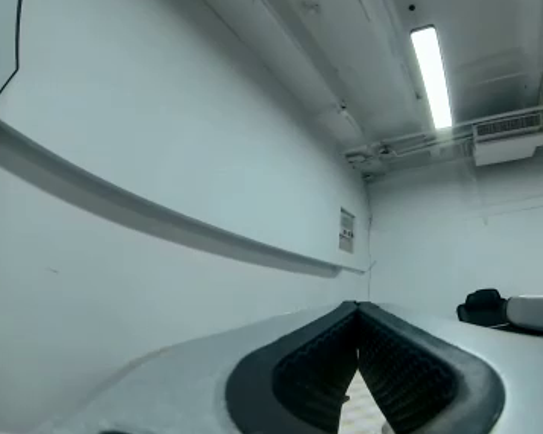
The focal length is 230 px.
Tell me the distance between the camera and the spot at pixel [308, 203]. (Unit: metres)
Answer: 2.36 meters.
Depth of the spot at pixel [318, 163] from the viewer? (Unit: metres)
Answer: 2.61 meters.
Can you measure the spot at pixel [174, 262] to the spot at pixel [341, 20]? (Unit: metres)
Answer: 2.36 meters.
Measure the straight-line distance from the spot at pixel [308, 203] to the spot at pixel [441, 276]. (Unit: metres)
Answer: 2.05 meters.
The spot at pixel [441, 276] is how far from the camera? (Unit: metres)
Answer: 2.42 meters.
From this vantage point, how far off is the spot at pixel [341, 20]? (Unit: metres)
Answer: 1.58 meters.
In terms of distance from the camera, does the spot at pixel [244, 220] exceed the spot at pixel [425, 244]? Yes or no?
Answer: No.
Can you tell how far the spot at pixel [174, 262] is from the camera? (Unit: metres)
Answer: 1.54 meters.
